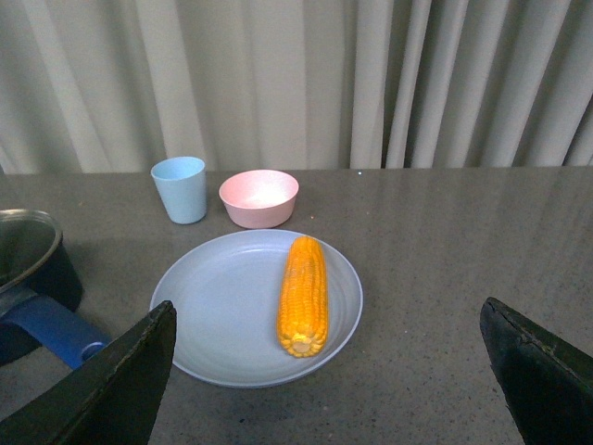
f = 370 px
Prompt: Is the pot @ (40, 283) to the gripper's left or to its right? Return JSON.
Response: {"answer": "left"}

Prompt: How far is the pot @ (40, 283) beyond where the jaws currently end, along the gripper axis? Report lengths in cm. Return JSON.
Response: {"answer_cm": 20.6}

